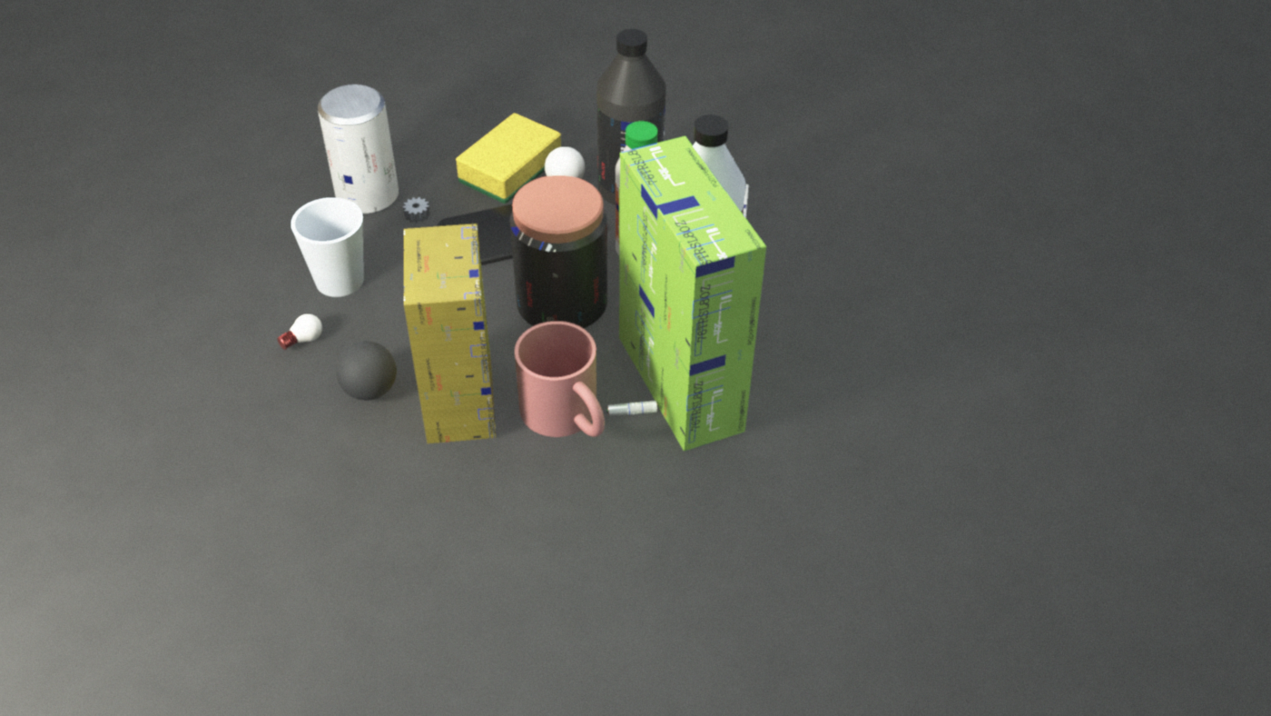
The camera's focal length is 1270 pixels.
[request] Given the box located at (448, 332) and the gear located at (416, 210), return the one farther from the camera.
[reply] the gear
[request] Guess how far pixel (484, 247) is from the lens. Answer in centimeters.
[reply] roughly 129.1 cm
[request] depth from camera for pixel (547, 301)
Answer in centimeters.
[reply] roughly 118.4 cm
